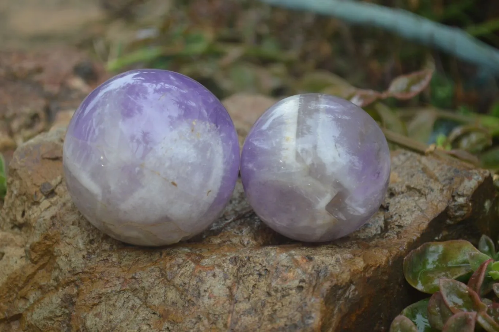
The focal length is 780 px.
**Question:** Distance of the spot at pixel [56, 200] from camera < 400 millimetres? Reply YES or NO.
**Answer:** YES

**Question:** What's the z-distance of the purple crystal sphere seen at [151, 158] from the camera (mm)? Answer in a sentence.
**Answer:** The camera is separated from the purple crystal sphere seen at [151, 158] by 234 millimetres.

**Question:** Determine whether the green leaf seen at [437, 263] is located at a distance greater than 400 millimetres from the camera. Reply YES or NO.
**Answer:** NO

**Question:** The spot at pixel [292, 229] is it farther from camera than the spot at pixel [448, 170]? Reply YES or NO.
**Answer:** NO

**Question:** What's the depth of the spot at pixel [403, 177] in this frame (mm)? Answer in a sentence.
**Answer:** The distance between the camera and the spot at pixel [403, 177] comes out to 288 millimetres.

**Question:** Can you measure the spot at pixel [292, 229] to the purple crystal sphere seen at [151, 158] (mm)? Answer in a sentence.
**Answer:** The actual distance between the spot at pixel [292, 229] and the purple crystal sphere seen at [151, 158] is close to 50 millimetres.

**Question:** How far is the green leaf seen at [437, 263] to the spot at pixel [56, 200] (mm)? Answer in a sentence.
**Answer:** The distance of the green leaf seen at [437, 263] from the spot at pixel [56, 200] is about 132 millimetres.

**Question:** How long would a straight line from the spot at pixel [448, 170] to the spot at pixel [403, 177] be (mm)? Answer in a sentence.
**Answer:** As the crow flies, the spot at pixel [448, 170] to the spot at pixel [403, 177] is 16 millimetres.

